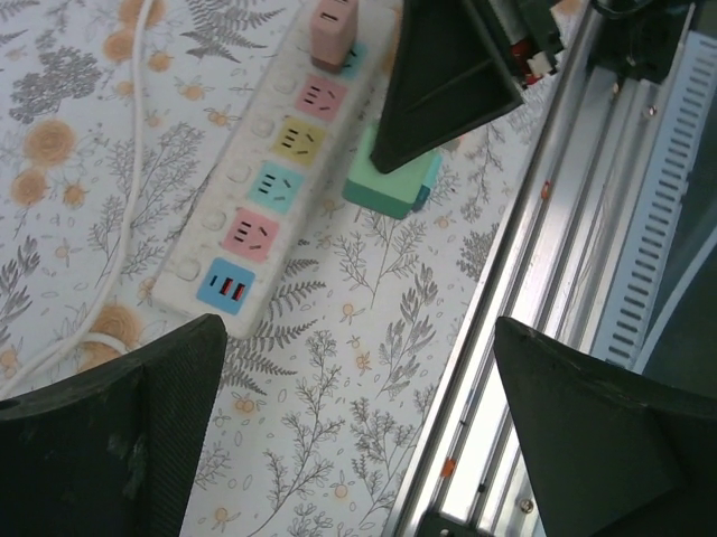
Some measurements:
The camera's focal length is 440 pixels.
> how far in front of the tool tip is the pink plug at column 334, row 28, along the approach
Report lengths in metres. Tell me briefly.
0.250 meters in the pointing direction.
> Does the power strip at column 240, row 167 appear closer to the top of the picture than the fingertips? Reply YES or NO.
YES.
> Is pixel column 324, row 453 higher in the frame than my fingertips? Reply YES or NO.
NO.
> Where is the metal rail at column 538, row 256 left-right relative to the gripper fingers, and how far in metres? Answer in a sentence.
I'd say 0.150 meters right.
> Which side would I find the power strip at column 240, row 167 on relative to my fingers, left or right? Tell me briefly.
Confirmed: left.
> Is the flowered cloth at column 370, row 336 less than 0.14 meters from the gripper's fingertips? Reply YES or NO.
NO
